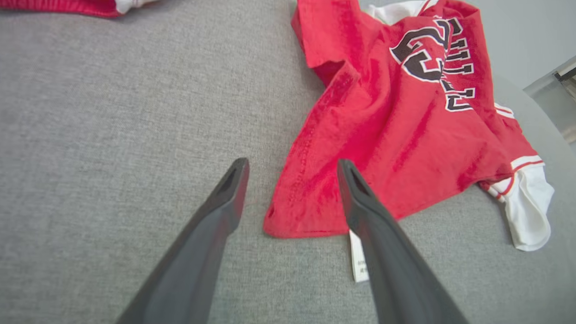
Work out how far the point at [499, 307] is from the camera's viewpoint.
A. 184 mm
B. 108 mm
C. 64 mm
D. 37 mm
A
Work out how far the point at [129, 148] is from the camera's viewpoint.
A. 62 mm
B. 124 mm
B
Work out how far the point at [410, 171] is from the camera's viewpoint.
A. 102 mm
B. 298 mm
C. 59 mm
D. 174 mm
D
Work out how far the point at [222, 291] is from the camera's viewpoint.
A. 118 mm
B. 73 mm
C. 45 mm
A
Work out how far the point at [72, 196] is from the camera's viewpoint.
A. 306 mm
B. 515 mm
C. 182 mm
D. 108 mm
D
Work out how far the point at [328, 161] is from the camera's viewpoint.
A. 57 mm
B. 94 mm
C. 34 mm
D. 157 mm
D
